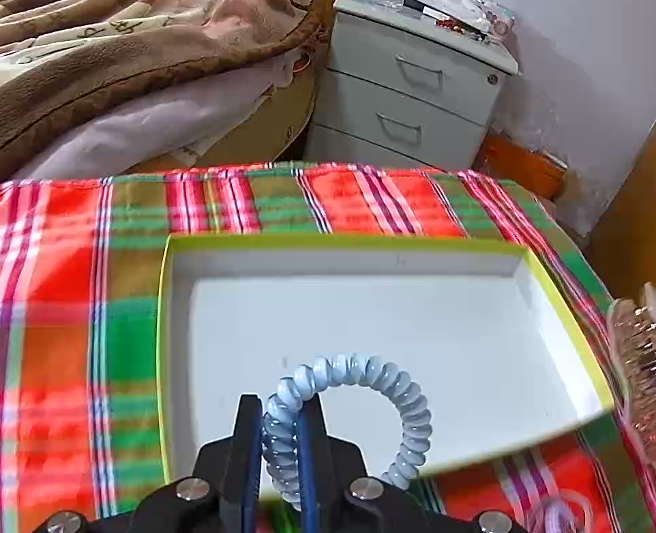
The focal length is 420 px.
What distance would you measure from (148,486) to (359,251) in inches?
7.52

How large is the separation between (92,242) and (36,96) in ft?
0.887

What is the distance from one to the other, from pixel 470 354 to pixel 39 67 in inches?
20.81

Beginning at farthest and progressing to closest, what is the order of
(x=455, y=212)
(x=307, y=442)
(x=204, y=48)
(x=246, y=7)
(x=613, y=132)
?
(x=613, y=132)
(x=246, y=7)
(x=204, y=48)
(x=455, y=212)
(x=307, y=442)

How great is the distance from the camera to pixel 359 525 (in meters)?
0.070

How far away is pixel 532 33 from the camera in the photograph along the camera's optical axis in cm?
103.5

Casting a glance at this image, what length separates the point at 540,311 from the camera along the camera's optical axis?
305 millimetres

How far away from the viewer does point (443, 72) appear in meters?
0.793

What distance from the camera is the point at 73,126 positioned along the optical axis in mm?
384

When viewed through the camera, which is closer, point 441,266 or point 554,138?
point 441,266

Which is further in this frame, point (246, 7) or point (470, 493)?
point (246, 7)

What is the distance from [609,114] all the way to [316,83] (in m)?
0.976

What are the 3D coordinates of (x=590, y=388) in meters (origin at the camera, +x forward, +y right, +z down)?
(0.248, 0.191, 0.081)

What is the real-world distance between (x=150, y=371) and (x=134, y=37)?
1.628 feet

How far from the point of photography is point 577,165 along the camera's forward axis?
1220 millimetres

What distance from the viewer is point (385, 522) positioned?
66 millimetres

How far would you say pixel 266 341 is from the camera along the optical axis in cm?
23.3

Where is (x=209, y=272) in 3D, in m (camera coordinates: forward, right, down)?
(0.254, -0.073, 0.004)

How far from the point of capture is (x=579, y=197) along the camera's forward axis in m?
1.279

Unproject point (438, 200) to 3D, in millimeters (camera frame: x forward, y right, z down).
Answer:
(383, 105, -63)

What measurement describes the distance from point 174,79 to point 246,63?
0.131 meters

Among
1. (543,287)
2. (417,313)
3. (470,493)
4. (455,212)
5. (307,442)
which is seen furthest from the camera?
(455,212)

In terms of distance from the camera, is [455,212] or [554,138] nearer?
[455,212]
